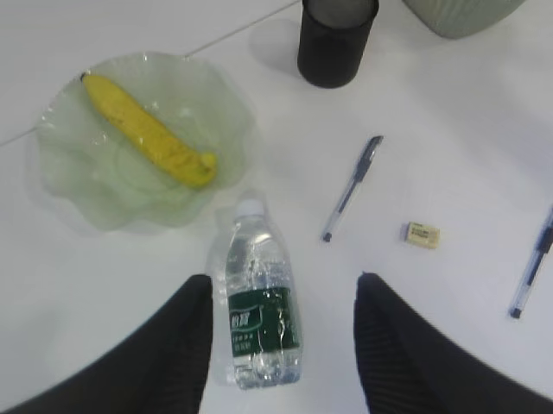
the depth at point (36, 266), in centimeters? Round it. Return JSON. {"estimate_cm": 44}
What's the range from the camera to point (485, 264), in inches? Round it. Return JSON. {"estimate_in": 18}
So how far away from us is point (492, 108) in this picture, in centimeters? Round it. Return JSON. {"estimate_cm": 54}
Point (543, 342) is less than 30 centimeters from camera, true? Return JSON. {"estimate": false}
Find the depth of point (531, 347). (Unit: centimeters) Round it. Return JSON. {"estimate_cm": 43}
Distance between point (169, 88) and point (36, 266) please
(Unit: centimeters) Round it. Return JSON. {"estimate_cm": 24}
